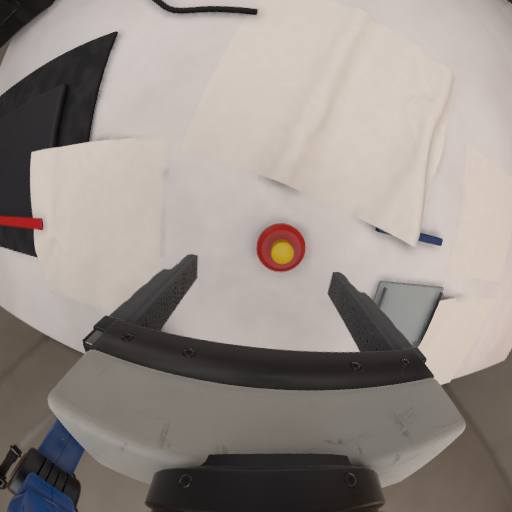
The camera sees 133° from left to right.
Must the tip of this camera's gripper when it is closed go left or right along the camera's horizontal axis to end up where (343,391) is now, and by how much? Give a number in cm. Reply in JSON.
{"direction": "right", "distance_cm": 1.9}

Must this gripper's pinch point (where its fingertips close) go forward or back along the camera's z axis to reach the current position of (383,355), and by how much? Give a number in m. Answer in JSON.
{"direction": "back", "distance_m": 0.135}

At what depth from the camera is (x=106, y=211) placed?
0.288 m

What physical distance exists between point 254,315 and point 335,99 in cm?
33.7

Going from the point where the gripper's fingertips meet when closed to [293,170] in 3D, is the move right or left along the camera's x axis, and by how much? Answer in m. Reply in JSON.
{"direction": "right", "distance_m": 0.039}

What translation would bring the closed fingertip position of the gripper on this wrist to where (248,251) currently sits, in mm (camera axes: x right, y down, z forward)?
(-19, -25, 96)

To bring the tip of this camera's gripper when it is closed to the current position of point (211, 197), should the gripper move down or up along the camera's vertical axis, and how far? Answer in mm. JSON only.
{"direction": "up", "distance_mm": 96}

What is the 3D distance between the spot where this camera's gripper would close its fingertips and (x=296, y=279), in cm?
11.8

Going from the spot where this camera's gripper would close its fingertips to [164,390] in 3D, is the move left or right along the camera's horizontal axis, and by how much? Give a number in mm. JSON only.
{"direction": "left", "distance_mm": 33}

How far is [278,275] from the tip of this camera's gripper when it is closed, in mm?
108

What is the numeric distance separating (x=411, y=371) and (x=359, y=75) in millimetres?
357

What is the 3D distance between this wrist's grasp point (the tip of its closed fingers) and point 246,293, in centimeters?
12.2

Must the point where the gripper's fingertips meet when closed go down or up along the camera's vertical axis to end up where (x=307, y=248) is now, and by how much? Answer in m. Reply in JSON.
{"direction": "up", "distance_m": 0.029}

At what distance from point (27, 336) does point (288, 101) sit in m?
2.456

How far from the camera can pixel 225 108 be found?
0.811 feet

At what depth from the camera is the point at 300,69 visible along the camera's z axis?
0.225 metres

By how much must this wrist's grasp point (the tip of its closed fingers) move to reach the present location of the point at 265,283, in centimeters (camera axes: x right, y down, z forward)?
(0.5, 2.1, 10.9)

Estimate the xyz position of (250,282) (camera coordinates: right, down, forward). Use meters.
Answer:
(-0.008, 0.038, 0.317)

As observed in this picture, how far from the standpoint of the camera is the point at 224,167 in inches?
10.69

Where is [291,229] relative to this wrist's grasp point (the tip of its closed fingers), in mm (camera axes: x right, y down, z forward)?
(38, -53, 75)
